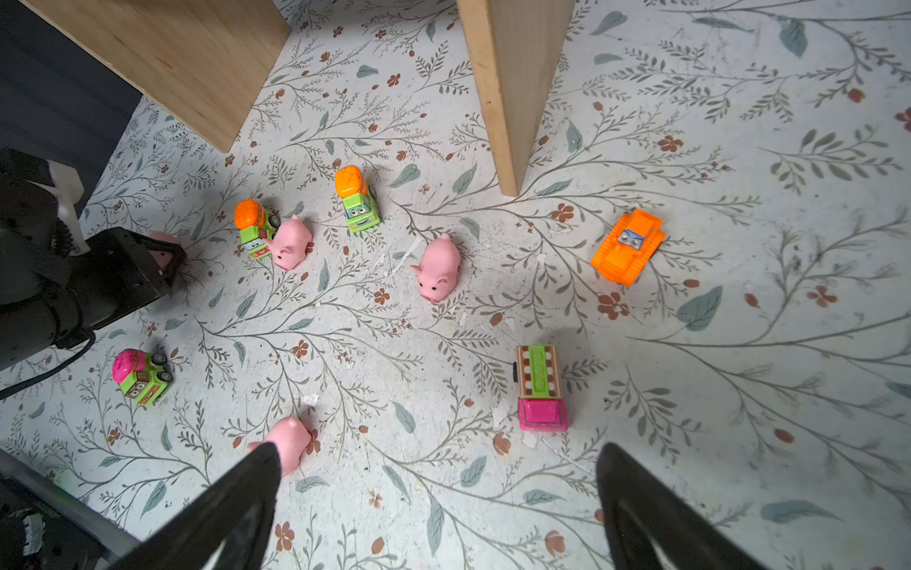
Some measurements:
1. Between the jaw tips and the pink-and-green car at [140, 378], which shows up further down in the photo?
In the photo, the jaw tips appear further down.
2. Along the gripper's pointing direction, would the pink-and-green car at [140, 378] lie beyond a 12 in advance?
no
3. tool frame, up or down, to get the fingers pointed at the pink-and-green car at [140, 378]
In the gripper's frame, the vertical direction toward the pink-and-green car at [140, 378] is down.
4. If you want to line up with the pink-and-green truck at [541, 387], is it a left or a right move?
I'm going with right.
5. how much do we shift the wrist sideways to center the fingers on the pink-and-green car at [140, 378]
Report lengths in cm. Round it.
Roughly 28 cm to the left for the pink-and-green car at [140, 378].
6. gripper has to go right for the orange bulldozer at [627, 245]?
yes
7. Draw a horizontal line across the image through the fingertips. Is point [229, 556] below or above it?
In the image, point [229, 556] is below the fingertips.
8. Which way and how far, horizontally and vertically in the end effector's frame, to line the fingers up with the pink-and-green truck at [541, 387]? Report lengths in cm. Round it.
In the end effector's frame, pointing the fingers straight at the pink-and-green truck at [541, 387] calls for a shift of 6 cm to the right and 5 cm down.
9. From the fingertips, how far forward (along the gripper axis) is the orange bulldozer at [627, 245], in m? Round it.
Around 0.13 m to go.
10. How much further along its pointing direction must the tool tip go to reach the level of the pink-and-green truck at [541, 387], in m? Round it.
Looks like 0.08 m.
